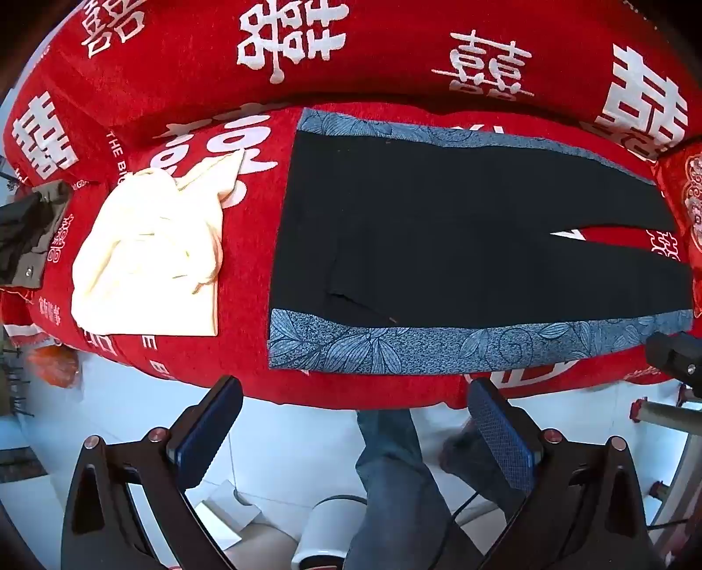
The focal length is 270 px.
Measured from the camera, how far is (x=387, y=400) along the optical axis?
34.6 centimetres

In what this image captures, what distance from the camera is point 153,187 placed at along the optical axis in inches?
15.81

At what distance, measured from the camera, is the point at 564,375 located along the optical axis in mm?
305

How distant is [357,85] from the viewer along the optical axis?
0.373 meters

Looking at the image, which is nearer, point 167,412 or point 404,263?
point 404,263

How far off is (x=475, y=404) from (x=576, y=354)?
299 millimetres

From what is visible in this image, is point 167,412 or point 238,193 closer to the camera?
point 238,193

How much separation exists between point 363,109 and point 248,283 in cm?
35.8

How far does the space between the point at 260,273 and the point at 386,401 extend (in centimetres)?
24.1

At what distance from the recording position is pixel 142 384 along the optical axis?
0.870 meters

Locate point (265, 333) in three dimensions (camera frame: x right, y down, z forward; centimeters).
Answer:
(-11.4, 5.1, 33.7)

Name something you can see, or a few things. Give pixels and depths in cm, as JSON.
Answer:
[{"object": "unfolded pants", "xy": [461, 237], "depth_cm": 31.5}]

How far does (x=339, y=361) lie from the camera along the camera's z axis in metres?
0.260

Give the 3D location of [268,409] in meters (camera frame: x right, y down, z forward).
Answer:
(-0.280, 0.382, 0.810)

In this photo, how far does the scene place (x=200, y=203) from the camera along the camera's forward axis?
1.165ft

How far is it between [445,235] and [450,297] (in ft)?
0.256

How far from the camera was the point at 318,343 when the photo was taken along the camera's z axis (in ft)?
0.868

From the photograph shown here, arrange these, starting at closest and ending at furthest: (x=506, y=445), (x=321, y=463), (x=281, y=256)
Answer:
(x=506, y=445)
(x=281, y=256)
(x=321, y=463)
